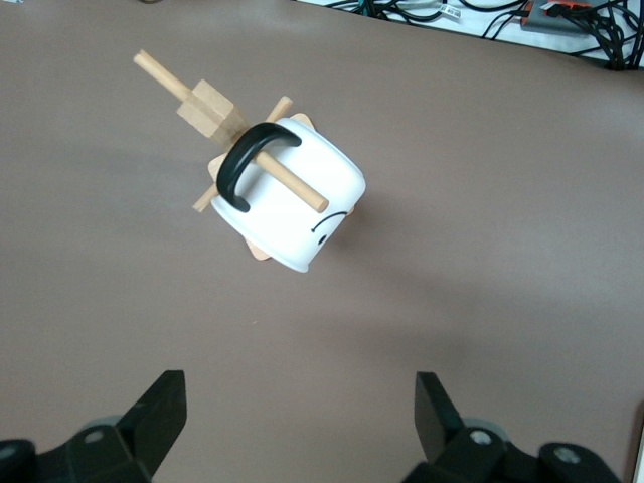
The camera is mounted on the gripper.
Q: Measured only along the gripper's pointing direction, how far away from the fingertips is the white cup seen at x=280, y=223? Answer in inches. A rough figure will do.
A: About 5 inches.
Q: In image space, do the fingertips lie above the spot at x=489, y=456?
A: Yes.
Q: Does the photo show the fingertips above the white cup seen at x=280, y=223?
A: No.
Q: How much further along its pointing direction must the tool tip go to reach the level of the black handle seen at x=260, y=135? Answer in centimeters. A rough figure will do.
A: About 9 centimeters.
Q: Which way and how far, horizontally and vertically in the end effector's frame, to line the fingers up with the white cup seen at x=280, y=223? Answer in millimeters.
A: Go 22 millimeters to the left and 68 millimeters up.
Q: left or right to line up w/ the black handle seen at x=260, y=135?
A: Left.
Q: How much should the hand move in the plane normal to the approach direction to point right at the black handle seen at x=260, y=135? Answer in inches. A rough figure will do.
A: Left by 1 inch; up by 5 inches.
